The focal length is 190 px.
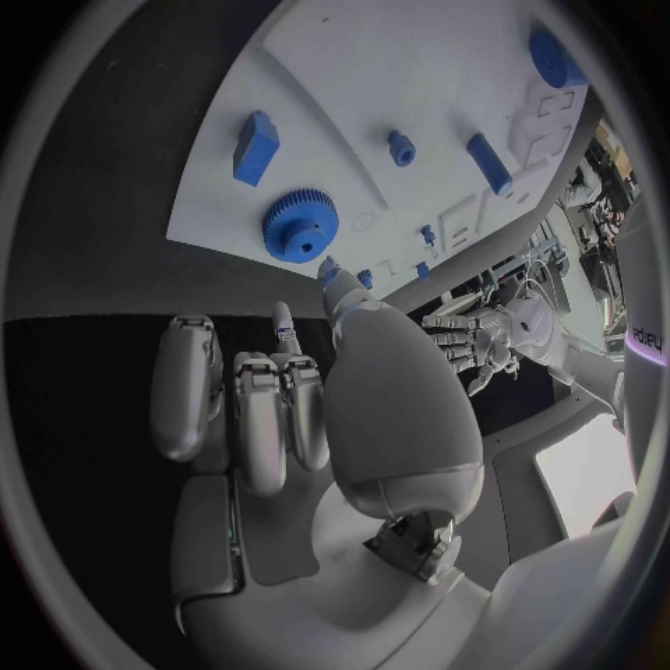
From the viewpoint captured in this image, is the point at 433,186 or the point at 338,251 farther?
the point at 338,251

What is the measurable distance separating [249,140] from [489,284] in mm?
1645

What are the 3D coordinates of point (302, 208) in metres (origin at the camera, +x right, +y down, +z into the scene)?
(-0.019, -0.068, 0.115)

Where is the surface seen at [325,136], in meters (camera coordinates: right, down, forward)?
(-0.002, -0.090, 0.084)

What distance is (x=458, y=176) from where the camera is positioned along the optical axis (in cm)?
11.8

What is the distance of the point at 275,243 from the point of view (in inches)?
5.28

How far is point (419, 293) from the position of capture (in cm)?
51.0

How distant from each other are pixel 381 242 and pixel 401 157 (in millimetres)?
125

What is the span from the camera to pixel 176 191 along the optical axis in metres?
0.076

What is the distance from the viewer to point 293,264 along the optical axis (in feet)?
0.610

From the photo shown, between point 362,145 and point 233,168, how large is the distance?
0.224 ft

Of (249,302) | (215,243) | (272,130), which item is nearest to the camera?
(272,130)

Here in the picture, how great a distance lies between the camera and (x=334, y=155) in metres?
0.097

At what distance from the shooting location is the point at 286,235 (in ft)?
0.413

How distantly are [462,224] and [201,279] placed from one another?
1.035ft

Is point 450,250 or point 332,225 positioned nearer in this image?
point 332,225

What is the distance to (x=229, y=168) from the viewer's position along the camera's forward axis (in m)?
0.080

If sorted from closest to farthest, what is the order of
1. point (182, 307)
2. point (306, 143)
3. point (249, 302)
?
1. point (306, 143)
2. point (182, 307)
3. point (249, 302)

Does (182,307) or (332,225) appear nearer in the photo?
(332,225)

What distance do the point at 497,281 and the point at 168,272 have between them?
164.2cm

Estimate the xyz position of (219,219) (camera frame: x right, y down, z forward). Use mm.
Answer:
(-75, -63, 106)

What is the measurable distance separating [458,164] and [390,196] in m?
0.064

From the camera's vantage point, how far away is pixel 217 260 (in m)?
0.145
